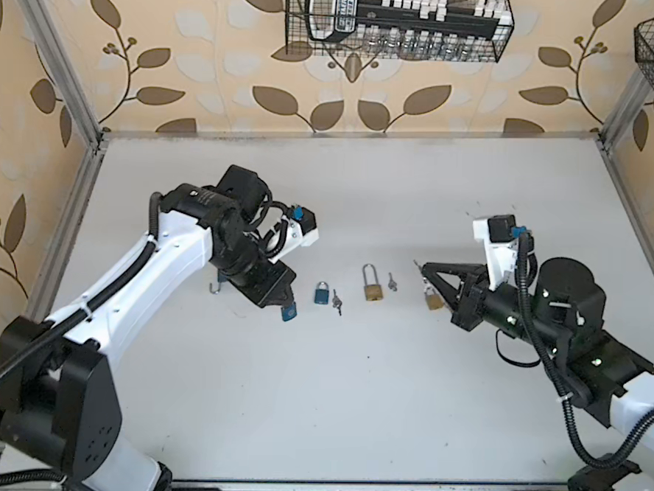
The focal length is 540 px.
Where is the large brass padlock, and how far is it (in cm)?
(373, 291), 97.3 cm
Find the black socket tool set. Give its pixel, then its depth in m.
(403, 23), 0.854 m
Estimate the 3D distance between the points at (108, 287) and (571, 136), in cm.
109.2
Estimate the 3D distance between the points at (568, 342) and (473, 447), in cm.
32.9
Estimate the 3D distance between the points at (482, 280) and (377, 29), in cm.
44.0
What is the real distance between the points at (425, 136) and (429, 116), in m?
0.047
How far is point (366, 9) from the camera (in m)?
0.859
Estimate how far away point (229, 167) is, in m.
0.698
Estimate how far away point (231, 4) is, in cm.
101.9
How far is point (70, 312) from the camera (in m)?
0.472
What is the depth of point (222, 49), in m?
1.085
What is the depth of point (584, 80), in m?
1.143
